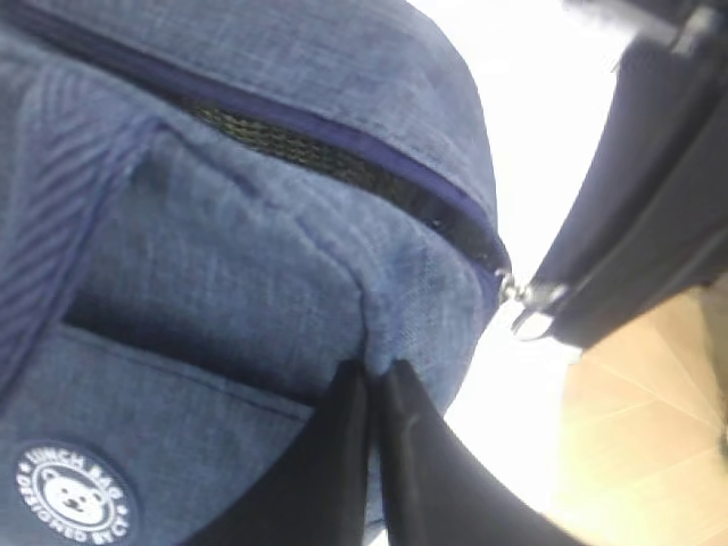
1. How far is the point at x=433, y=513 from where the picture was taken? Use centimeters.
About 6.6 cm.
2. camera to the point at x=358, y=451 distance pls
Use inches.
About 3.4 in.
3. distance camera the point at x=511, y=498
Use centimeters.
About 7.1 cm.
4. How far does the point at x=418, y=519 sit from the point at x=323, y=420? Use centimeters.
About 2.9 cm.
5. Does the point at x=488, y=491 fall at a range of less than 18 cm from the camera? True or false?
True.
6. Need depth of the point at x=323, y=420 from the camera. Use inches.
About 3.6 in.
